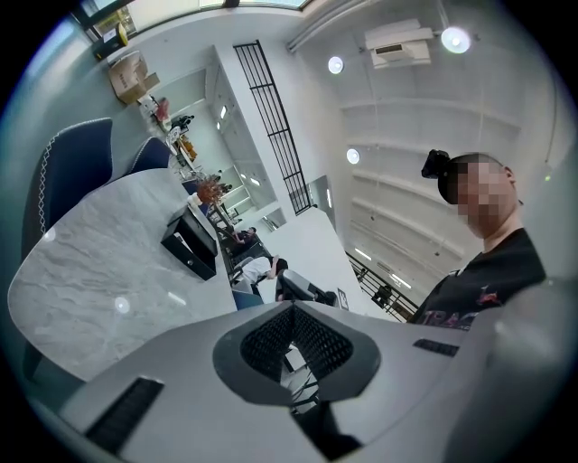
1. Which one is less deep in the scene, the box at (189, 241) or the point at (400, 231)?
the box at (189, 241)
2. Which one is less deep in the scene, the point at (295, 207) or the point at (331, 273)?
the point at (331, 273)
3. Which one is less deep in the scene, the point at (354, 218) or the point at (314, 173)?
the point at (314, 173)
